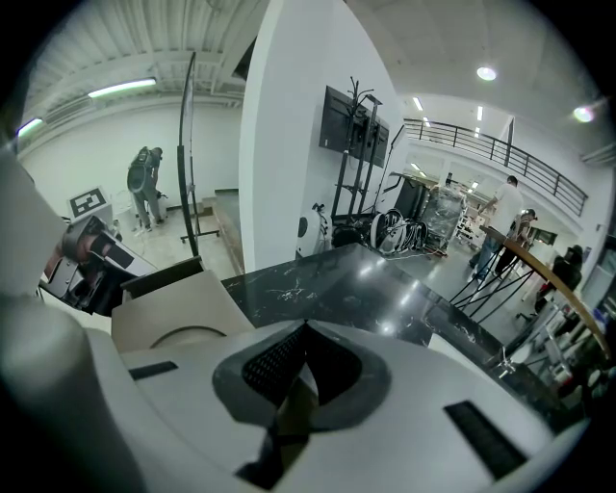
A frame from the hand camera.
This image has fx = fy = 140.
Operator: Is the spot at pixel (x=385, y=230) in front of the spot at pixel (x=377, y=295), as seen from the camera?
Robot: no
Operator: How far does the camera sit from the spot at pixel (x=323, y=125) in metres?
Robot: 1.16 meters
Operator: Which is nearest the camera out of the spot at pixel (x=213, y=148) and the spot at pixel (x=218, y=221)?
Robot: the spot at pixel (x=218, y=221)
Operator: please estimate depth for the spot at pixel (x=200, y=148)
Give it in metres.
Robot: 2.40 meters
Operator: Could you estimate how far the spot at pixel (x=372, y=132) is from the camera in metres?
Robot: 1.40 meters
